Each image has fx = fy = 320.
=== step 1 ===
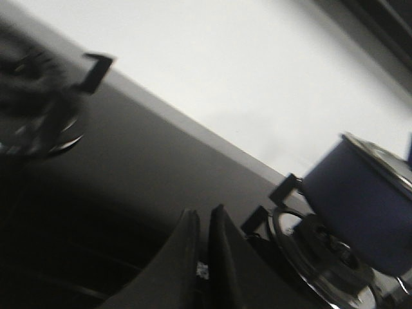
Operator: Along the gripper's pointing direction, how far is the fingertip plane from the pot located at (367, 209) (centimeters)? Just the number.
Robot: 18.9
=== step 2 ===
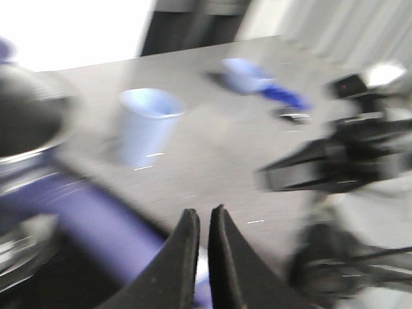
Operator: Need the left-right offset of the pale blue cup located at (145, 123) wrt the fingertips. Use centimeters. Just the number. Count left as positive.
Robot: 8.4
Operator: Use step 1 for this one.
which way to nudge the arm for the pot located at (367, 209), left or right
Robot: right
